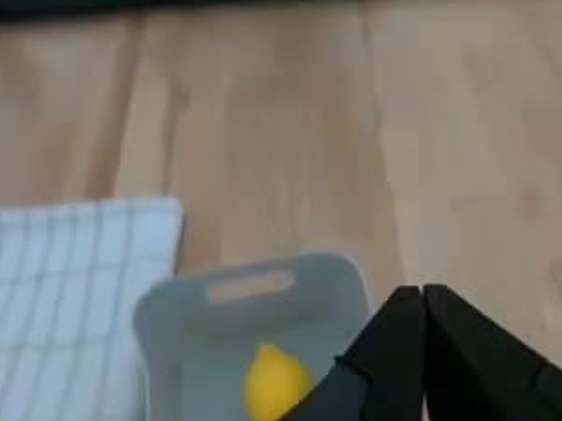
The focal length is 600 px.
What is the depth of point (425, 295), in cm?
9.9
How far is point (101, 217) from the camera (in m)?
0.456
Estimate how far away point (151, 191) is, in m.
0.487
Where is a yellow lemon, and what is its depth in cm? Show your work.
Pixel: (277, 382)
Edge pixels: (247, 405), (295, 358)
Size in the image = sqrt((295 - 247)^2 + (405 - 358)^2) = 67 px
Real size: about 3.8 cm
Depth = focal length * real size / size in the image = 600 * 3.8 / 67 = 34.0 cm
